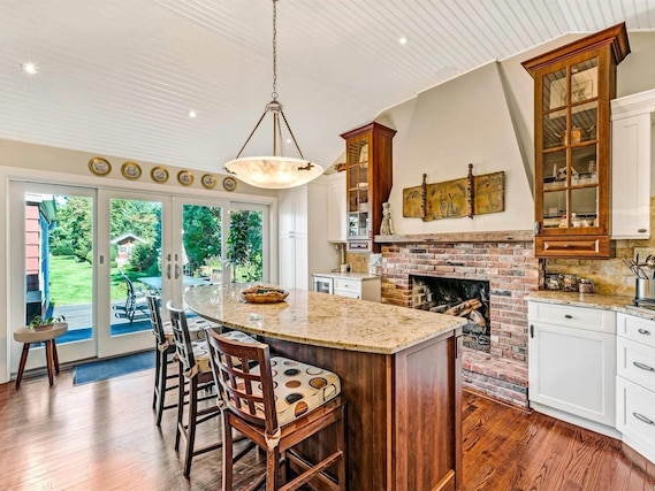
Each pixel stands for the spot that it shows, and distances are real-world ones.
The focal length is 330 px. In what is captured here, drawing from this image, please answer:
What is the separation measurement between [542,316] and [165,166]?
4476mm

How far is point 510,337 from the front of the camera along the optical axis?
9.97 feet

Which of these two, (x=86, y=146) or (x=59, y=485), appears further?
(x=86, y=146)

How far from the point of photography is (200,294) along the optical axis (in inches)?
108

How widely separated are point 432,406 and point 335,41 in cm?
291

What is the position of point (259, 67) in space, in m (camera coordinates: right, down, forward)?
(-0.66, -1.75, 3.24)

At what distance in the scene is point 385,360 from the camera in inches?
56.9

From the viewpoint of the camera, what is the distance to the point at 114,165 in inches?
156

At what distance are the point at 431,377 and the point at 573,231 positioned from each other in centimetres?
186

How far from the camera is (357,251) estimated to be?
4.47m

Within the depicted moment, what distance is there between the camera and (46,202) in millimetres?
3651

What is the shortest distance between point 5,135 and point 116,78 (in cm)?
137

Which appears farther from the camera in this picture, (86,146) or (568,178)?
(86,146)

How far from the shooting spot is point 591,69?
2536mm

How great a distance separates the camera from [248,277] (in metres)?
5.24

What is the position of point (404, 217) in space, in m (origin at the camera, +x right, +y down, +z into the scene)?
(0.92, -0.33, 3.94)

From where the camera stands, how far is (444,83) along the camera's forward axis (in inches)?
142

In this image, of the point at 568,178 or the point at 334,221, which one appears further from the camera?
the point at 334,221

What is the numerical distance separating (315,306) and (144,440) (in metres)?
1.53

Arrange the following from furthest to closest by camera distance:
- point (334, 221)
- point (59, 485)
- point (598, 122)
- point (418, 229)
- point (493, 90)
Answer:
1. point (334, 221)
2. point (418, 229)
3. point (493, 90)
4. point (598, 122)
5. point (59, 485)

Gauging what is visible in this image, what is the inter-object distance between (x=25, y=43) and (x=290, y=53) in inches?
80.4

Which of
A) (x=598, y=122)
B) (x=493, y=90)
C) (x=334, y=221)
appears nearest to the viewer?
(x=598, y=122)

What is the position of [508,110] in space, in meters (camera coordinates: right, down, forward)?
(1.68, -1.25, 3.08)
